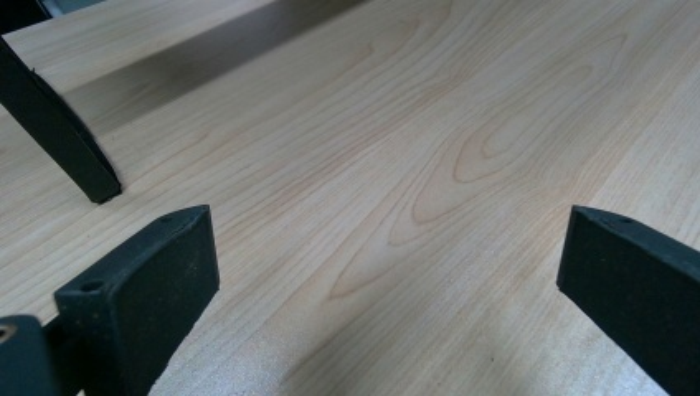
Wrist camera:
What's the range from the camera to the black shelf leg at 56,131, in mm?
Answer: It's 242mm away.
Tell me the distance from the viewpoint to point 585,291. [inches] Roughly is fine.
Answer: Depth: 3in.
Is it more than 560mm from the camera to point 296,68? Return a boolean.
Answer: False
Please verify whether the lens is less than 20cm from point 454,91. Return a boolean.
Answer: False
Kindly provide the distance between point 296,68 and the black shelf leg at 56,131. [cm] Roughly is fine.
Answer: Best guess: 24cm.
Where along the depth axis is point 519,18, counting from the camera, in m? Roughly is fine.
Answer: Close to 0.43m.
